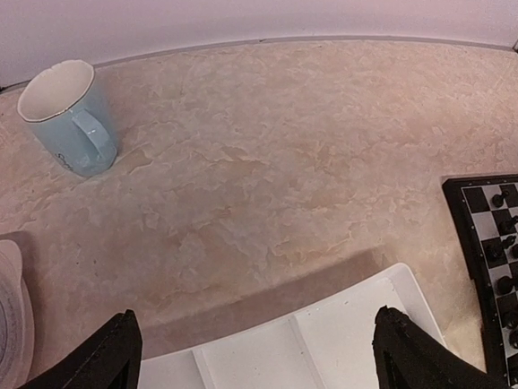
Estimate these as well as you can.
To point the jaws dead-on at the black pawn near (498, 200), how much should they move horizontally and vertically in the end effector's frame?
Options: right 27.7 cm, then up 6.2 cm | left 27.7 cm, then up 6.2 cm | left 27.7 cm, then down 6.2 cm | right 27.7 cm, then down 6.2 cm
right 27.7 cm, then down 6.2 cm
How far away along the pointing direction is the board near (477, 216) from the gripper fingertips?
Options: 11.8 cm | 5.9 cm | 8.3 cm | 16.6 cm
16.6 cm
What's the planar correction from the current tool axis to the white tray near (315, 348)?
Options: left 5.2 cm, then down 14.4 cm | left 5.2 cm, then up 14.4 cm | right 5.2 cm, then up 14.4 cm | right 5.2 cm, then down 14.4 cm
right 5.2 cm, then down 14.4 cm
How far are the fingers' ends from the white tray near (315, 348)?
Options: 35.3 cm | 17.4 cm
17.4 cm
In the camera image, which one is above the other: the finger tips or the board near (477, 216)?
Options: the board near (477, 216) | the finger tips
the board near (477, 216)
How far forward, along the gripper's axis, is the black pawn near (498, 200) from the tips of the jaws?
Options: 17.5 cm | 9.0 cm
17.5 cm
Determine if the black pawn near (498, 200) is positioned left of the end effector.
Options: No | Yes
No
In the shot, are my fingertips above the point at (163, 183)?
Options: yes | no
no
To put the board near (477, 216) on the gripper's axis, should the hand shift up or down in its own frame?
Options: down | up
down
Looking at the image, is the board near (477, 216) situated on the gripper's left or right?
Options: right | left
right
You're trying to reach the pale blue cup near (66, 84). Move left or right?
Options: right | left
left
